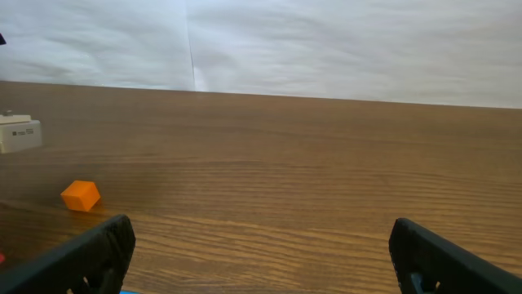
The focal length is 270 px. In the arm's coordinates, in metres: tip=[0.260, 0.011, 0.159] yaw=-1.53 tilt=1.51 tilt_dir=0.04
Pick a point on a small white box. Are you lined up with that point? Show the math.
Small white box: at (16, 134)
Where the gripper would land if lowered straight down: below the picture
Gap right in the picture ≈ -0.208 m
Gap up in the picture ≈ 0.127 m
Picture right, in the arm's axes = (cos(yaw), sin(yaw)) = (cos(-1.53), sin(-1.53)) = (0.041, -0.999)
Picture up, in the arm's axes = (-sin(yaw), cos(yaw)) = (0.999, 0.041)
Move = gap right × picture right + gap up × picture up = -0.208 × (0.041, -0.999) + 0.127 × (0.999, 0.041) = (0.118, 0.213) m
Goal = tip + move = (0.260, 0.011) + (0.118, 0.213) = (0.378, 0.224) m
Length of the move = √(0.118² + 0.213²) = 0.244 m
Lined up (within 0.02 m)? 0.244 ≥ 0.02, so no
